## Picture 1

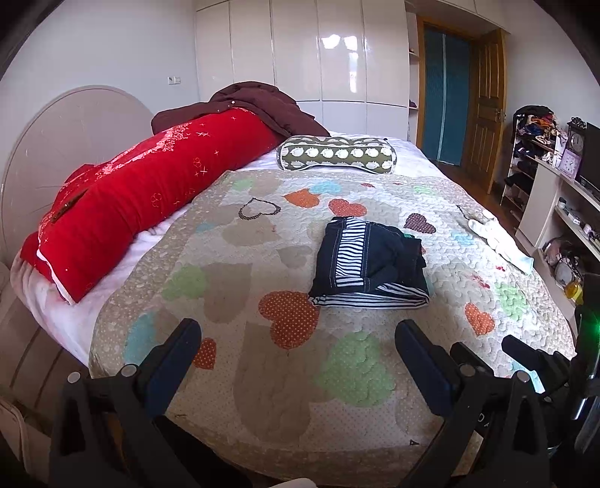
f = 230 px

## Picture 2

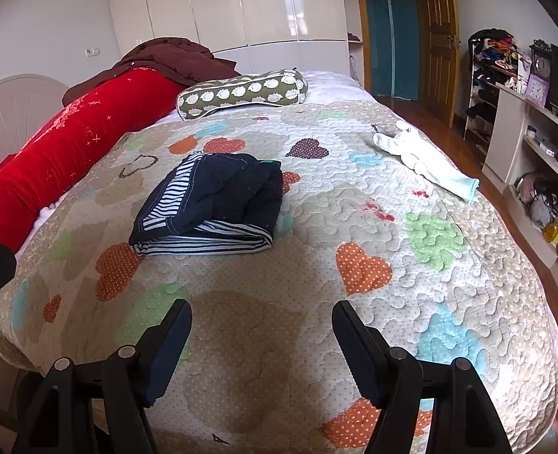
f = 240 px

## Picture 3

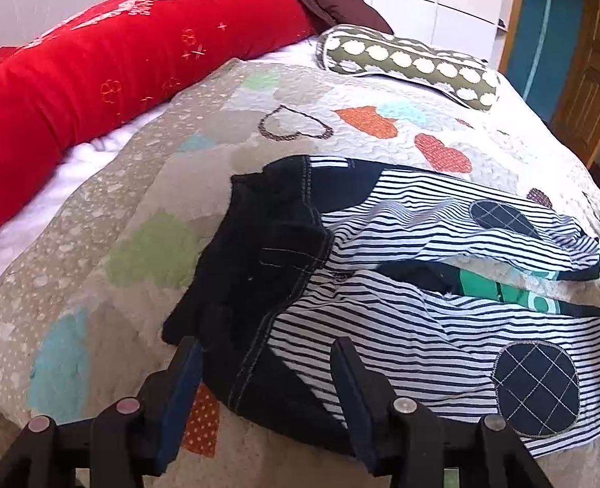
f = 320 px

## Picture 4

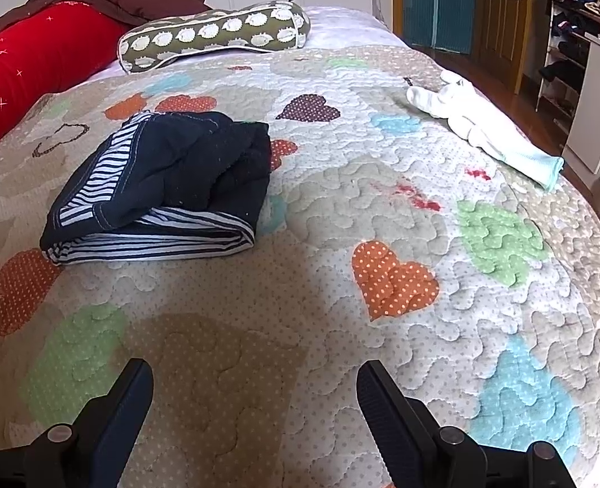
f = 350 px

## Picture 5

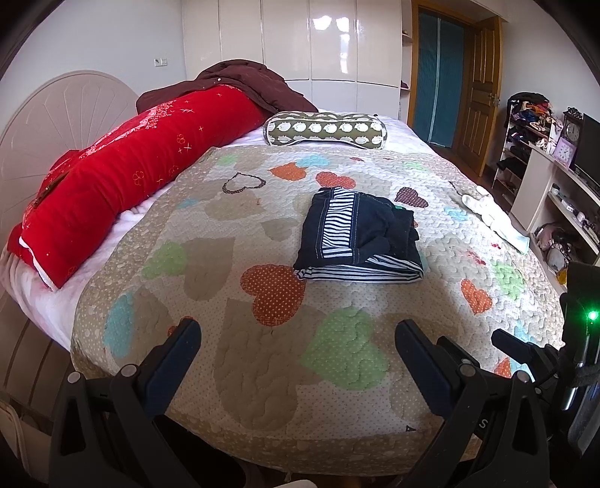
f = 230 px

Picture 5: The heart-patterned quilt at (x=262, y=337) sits 232mm from the camera.
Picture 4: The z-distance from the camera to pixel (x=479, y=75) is 2154mm.
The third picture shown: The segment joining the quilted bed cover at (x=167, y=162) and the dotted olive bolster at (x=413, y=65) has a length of 524mm.
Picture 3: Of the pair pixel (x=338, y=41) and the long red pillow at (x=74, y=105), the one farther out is pixel (x=338, y=41).
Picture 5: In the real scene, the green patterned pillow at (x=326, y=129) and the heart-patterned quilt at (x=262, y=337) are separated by 656mm, point to point.
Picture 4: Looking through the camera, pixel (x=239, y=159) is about 252mm away.
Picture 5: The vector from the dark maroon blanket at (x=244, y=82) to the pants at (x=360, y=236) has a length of 859mm.
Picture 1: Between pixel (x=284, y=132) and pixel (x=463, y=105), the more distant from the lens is pixel (x=463, y=105).
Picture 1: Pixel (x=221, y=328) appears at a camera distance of 281mm.
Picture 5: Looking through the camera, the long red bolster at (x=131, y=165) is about 398mm away.
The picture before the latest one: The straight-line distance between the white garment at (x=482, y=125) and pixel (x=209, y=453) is 348mm.
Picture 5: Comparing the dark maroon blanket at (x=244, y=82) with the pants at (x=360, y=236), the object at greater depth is the dark maroon blanket.
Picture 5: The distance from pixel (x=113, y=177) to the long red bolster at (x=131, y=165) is 58mm.
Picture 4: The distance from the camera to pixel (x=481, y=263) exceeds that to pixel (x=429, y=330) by 33mm.
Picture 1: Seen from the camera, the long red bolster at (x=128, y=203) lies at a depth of 400mm.
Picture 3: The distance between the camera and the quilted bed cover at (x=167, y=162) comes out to 326mm.
